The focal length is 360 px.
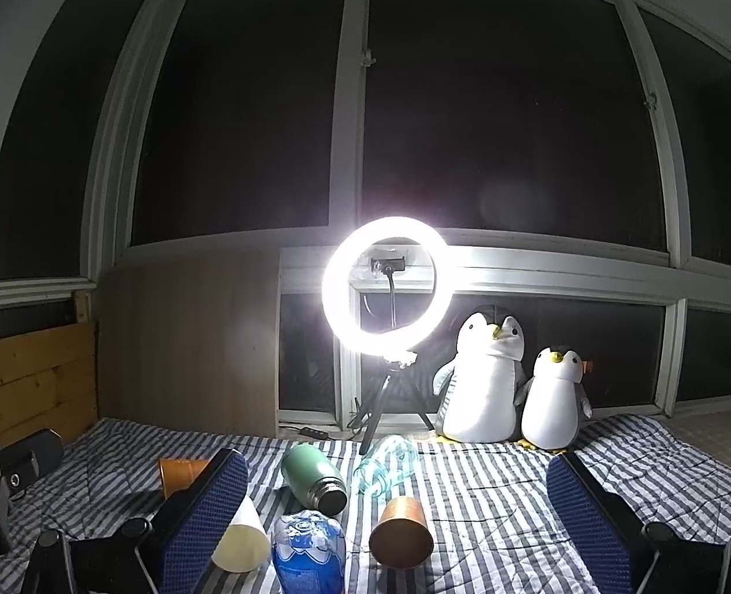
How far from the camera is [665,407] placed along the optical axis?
723mm

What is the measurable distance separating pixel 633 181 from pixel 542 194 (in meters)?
0.320

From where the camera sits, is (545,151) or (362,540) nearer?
(362,540)

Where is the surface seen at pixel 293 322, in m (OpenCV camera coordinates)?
(-0.175, 0.059, 0.858)

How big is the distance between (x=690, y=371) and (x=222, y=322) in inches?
51.90

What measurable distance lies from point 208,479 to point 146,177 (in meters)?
1.057

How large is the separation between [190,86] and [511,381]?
1172mm

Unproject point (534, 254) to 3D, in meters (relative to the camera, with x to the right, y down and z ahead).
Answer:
(0.371, -0.105, 0.733)

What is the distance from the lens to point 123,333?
78.3 centimetres

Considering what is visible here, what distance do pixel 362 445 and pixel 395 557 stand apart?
13.32 inches

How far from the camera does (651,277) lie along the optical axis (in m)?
0.705

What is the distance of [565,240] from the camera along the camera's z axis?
30.46 inches

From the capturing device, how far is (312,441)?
2.434 ft

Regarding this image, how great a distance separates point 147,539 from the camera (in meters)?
0.058

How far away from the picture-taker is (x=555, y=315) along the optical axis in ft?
2.595

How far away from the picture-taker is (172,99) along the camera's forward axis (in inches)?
33.53

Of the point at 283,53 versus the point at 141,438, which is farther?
the point at 283,53

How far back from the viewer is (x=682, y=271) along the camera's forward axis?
690 millimetres

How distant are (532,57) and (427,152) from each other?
475mm

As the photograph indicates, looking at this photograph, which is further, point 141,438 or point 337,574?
point 141,438

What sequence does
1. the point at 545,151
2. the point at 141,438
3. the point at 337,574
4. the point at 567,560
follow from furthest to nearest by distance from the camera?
the point at 545,151 → the point at 141,438 → the point at 567,560 → the point at 337,574

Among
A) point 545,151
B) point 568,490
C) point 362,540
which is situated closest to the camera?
point 568,490

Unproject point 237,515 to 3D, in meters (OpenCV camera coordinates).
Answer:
(-0.153, 0.242, 0.335)
